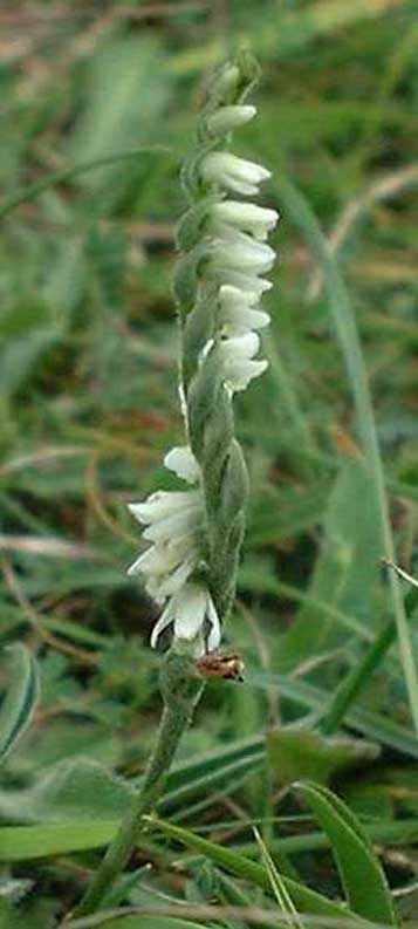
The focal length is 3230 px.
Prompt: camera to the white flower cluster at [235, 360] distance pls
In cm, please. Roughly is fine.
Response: 37 centimeters

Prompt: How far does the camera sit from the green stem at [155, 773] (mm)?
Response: 397 millimeters

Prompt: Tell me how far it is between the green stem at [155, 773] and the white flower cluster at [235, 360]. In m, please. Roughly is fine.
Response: 0.06 meters

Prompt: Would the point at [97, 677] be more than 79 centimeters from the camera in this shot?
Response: no

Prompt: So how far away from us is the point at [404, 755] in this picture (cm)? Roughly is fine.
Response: 48 centimeters

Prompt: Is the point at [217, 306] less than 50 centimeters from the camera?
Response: yes

